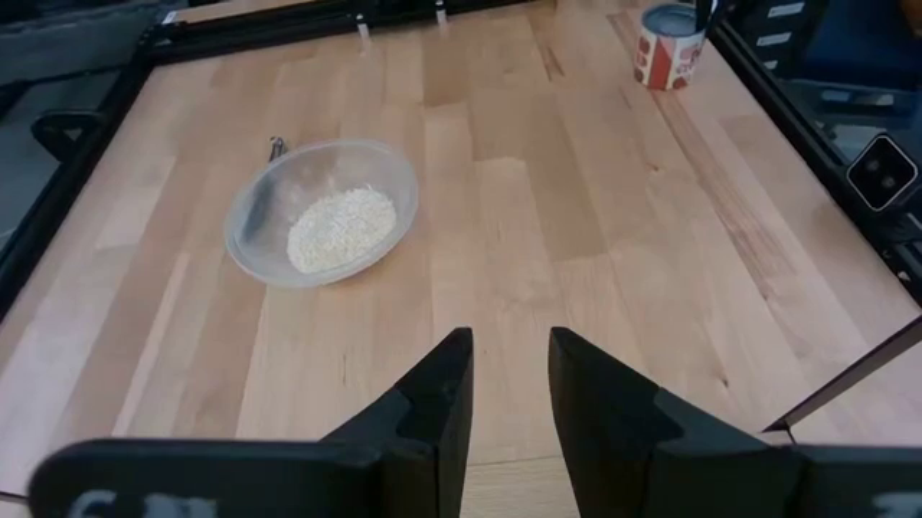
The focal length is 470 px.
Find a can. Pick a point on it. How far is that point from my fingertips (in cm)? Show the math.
Where the fingertips would meet: at (508, 345), depth ≈ 11.0 cm
Can: at (670, 43), depth ≈ 44.7 cm
Forward = object depth − fingertip depth = 44.7 − 11.0 = 33.7 cm
Right of the fingertips ≈ 18.8 cm
Down from the fingertips ≈ -23.2 cm
Straight-line distance = √(forward² + right² + down²) = √(33.7² + 18.8² + (-23.2)²) = 45.0 cm
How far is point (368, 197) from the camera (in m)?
0.42
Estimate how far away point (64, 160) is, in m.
0.52
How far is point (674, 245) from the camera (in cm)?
36.3
